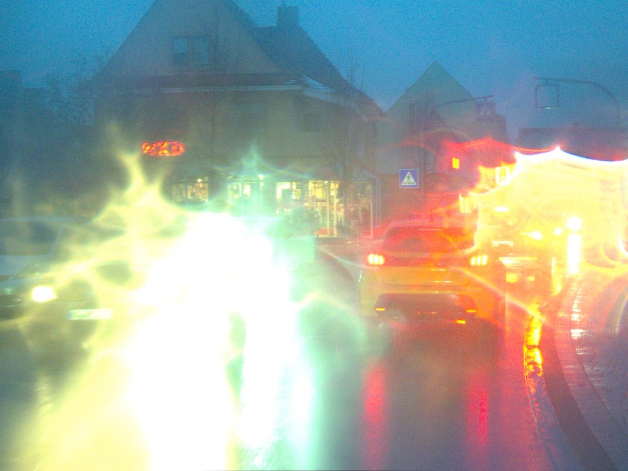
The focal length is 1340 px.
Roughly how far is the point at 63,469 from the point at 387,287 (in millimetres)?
8123

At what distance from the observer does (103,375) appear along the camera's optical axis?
15052 millimetres

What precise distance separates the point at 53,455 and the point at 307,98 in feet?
171

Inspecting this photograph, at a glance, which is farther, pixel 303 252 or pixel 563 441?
pixel 303 252

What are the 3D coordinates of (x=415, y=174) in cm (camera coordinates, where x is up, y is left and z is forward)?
(239, -402, 5346)

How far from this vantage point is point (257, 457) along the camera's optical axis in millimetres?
8442

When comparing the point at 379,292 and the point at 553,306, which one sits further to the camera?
the point at 553,306

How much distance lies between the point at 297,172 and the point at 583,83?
59.4 feet

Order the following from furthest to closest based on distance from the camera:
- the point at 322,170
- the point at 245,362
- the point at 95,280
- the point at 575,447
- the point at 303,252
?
the point at 322,170 > the point at 303,252 > the point at 95,280 > the point at 245,362 > the point at 575,447

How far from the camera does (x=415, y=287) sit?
15.8 m

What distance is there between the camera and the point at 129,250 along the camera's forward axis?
57.8 ft

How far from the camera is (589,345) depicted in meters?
15.3

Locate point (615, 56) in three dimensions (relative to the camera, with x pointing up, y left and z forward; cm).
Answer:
(595, -1009, 4502)

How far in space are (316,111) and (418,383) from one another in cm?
4917

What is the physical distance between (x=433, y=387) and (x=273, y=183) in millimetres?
45068

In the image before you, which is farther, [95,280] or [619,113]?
[619,113]

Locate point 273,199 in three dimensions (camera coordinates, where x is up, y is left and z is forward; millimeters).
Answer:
(1592, 1819, 60491)

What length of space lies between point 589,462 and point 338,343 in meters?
7.82

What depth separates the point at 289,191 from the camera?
6031cm

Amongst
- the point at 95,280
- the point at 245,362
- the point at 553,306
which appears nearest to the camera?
the point at 245,362

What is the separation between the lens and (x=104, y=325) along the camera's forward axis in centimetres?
1512

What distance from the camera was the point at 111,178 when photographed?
39.7 metres

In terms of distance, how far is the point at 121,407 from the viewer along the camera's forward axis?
15.0 m
